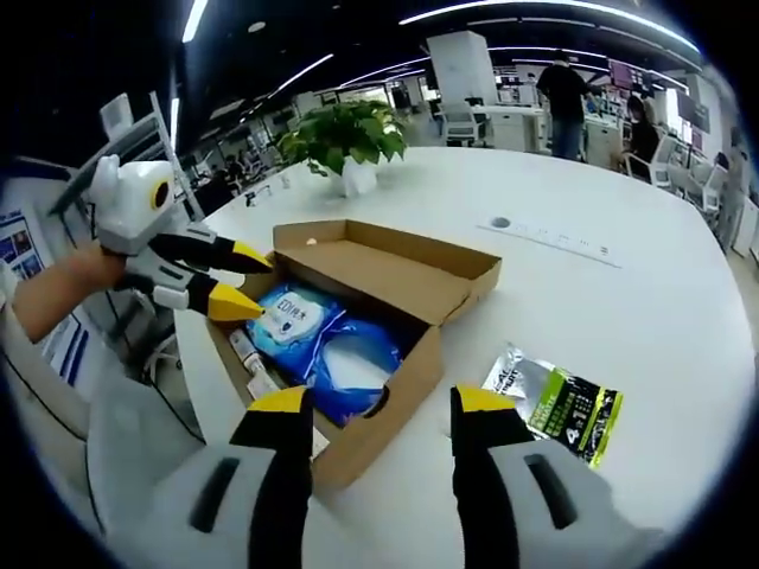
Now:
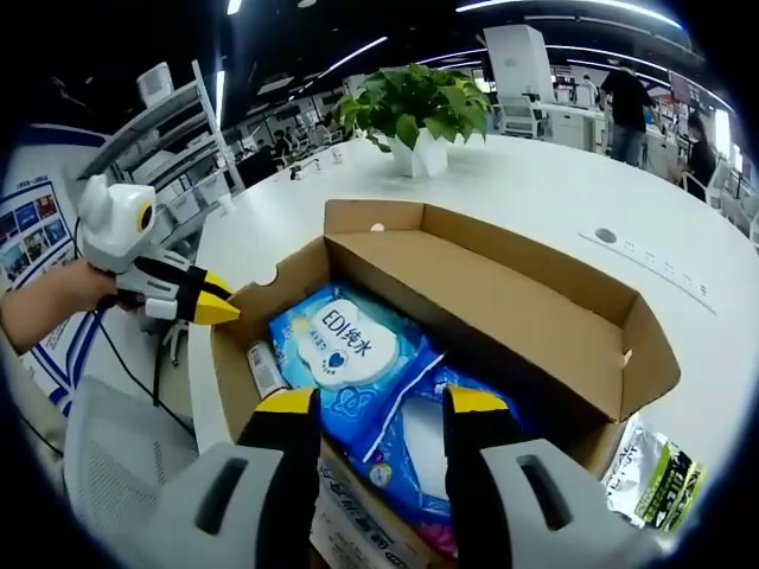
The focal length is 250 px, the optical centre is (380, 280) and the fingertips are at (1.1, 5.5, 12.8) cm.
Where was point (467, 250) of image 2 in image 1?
[377, 250]
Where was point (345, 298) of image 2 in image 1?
[292, 291]
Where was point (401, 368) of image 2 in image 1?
[322, 321]
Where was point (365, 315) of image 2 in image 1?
[303, 299]
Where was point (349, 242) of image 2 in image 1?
[291, 253]
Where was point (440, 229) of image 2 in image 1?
[358, 237]
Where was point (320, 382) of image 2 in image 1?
[278, 341]
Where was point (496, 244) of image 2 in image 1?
[395, 243]
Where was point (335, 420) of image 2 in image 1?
[286, 358]
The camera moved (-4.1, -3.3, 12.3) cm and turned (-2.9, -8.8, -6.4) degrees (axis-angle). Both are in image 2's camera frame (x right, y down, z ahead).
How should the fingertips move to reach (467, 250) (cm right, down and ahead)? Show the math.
Match in image 1: (377, 250)
Lens distortion: too large to triangulate
Estimated depth ~ 28.8 cm
Right of the camera ~ 10.6 cm
Down from the camera ~ -3.6 cm
Offset = (right, down, depth) - fingertips = (10.6, -3.6, 28.8) - (1.1, 5.5, 12.8) = (9.5, -9.1, 16.0) cm
If I closed now, would that point be between the fingertips? no
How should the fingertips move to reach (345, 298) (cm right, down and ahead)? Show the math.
Match in image 1: (292, 291)
Lens distortion: small
Corrected for the turn = (292, 291) rotated by (2.9, 8.8, 6.4) degrees = (333, 271)
Shift in y = 271 - 298 = -27 px
Pixels from centre = 271 - 280 = -9 px
Depth = (focal length * move down - pixels from centre * move ahead) / shift = (250 * (-3.3) - (-9) * 12.3) / (-27) = (-825 - (-110.7)) / (-27) = -714.3 / (-27) = 26.5 cm
Right of the camera = (x - centre x) * depth / focal length = (345 - 380) * 26.5 / 250 = -3.7 cm
Down from the camera = (y - centre y) * depth / focal length = (298 - 280) * 26.5 / 250 = 1.9 cm
Offset = (right, down, depth) - fingertips = (-3.7, 1.9, 26.5) - (1.1, 5.5, 12.8) = (-4.8, -3.6, 13.7) cm
If I closed now, would that point be between the fingertips? no
